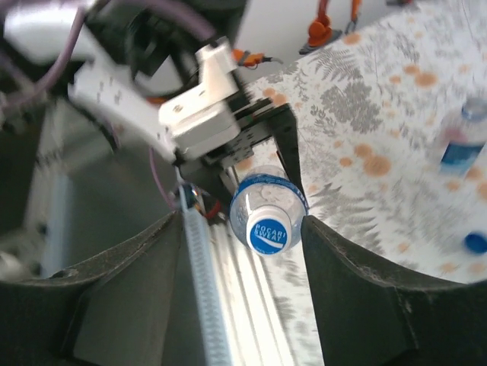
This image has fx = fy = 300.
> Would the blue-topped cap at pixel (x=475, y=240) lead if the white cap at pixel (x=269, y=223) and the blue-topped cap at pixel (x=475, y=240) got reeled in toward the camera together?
no
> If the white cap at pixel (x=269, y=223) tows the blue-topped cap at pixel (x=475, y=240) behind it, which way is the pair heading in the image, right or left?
left
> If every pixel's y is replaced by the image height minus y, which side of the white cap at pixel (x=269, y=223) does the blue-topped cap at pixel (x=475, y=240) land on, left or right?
right
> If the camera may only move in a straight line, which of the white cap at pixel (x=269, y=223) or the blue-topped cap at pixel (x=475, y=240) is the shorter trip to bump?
the white cap
